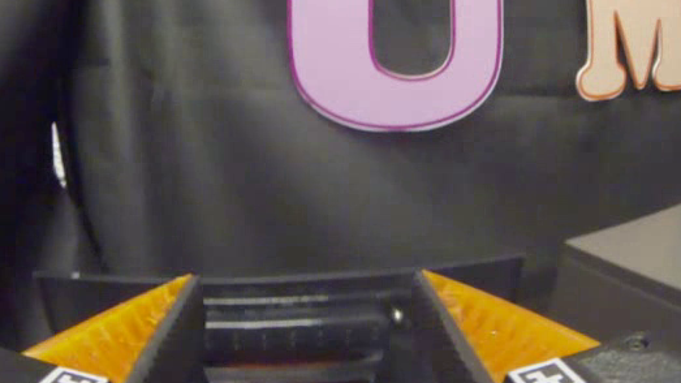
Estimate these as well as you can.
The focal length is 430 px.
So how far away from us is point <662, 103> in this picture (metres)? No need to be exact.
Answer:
The camera is 0.57 metres from point <662, 103>.
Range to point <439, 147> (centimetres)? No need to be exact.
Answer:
It's roughly 54 centimetres from the lens.
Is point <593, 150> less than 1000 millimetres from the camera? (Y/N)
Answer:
Y
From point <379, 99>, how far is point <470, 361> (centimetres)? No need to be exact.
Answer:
About 45 centimetres, straight-line.
